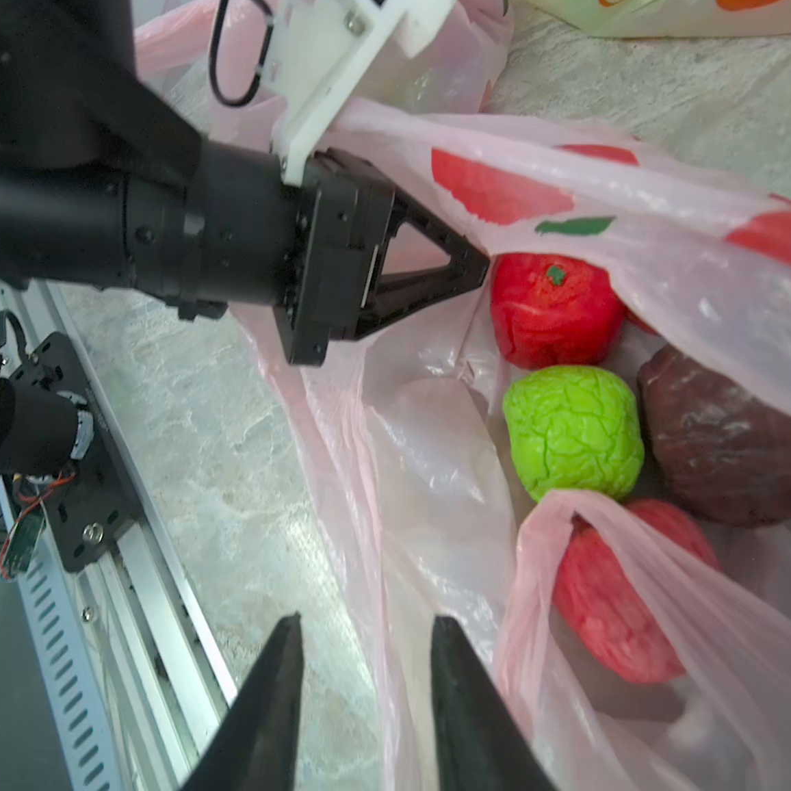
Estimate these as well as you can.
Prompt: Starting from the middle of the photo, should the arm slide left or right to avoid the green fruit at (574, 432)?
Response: left

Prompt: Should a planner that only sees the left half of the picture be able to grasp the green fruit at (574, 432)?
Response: no

